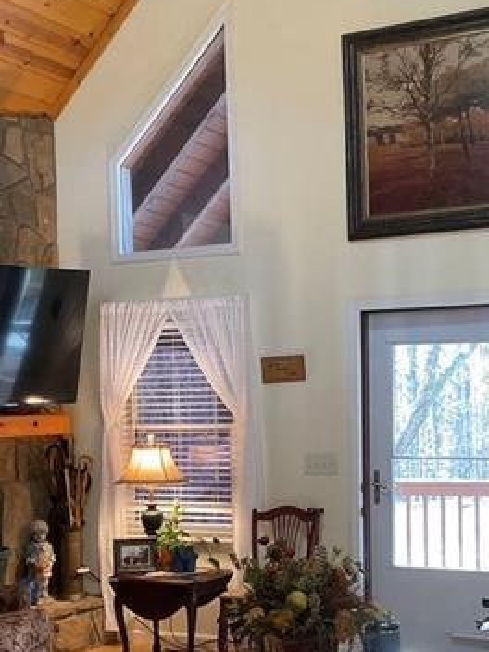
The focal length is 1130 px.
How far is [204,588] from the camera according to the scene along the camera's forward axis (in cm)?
643

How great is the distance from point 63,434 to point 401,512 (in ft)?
7.58

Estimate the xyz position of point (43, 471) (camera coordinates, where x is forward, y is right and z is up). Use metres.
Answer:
(7.56, -1.34, -0.98)

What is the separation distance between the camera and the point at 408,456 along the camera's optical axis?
21.5 feet

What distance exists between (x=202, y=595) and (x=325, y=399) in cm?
137

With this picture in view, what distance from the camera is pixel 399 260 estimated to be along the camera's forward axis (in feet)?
21.6

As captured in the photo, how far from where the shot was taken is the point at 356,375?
21.9 feet

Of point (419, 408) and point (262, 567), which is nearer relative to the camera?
point (262, 567)

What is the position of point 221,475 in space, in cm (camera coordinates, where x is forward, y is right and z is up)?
(721, -15, -96)

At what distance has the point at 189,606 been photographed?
249 inches

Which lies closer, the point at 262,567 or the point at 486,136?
the point at 262,567

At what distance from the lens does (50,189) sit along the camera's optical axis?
7.78 meters

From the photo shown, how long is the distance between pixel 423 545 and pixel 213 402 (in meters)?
1.65

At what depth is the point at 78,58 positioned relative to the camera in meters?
7.61

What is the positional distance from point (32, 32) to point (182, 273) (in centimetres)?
172

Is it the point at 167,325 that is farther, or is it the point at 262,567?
the point at 167,325

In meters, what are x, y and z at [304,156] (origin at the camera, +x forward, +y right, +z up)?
(6.94, 0.37, 1.01)

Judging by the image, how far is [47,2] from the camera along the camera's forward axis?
7015 mm

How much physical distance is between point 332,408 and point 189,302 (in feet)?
3.88

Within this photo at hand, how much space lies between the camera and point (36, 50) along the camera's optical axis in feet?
23.8

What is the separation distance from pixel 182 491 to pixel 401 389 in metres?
1.67
